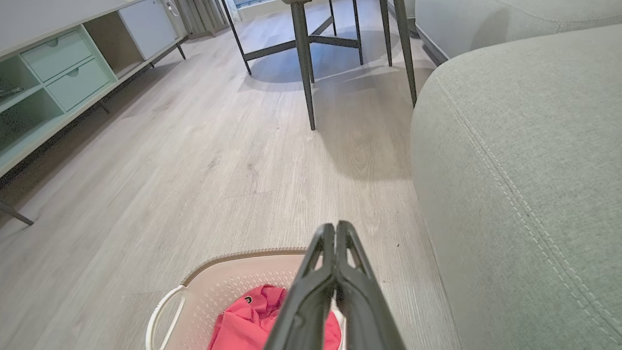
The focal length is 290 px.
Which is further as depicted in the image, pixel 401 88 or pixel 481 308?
pixel 401 88

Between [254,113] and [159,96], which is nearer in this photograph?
[254,113]

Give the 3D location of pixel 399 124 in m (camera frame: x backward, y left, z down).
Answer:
(-0.997, -0.310, -0.177)

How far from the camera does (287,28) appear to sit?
102.90 inches

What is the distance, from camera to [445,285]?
39.7cm

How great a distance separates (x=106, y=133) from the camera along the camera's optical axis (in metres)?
1.674

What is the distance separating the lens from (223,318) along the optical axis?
0.541m

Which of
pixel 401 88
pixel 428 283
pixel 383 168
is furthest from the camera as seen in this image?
pixel 401 88

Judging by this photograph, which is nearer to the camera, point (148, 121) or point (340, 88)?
point (340, 88)

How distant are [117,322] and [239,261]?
14.86 inches

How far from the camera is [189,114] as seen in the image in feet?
5.159

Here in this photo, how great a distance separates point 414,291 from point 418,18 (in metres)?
1.423

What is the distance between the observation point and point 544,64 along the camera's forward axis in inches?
13.72

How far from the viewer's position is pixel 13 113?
1.512 metres

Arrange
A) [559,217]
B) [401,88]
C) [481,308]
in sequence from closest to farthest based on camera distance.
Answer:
[559,217] → [481,308] → [401,88]

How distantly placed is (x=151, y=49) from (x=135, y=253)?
1.875 meters

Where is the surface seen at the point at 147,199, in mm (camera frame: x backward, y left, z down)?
(-1038, 560, 85)

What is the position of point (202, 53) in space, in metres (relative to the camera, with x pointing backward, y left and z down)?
(-2.639, 0.948, -1.066)

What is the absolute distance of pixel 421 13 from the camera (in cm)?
138.1

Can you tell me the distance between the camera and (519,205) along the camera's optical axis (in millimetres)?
254

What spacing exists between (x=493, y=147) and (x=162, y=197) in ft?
3.321

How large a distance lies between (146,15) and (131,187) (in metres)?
1.695

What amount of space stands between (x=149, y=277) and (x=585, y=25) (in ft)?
3.624
